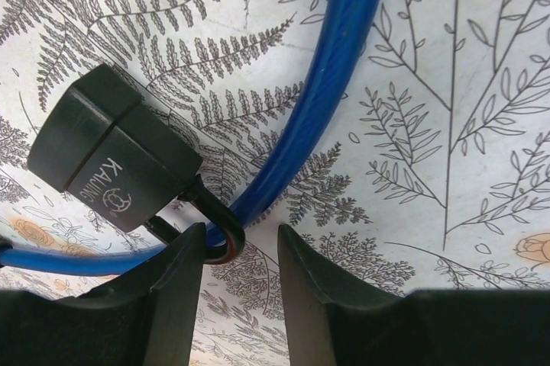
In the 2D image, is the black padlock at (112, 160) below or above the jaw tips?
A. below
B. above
B
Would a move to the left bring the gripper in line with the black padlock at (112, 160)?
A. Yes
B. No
A
